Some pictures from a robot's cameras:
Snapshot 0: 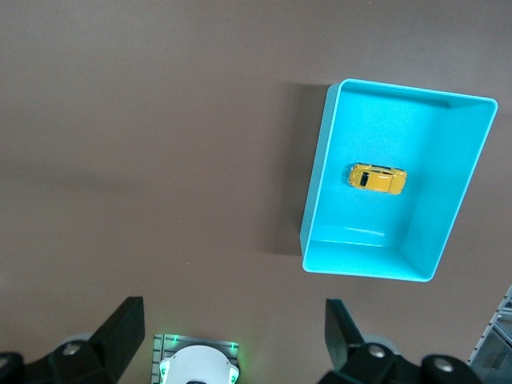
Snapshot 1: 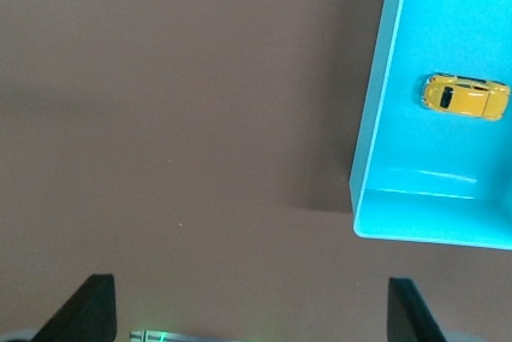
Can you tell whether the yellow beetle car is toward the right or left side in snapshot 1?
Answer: Right
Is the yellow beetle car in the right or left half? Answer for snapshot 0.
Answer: Right
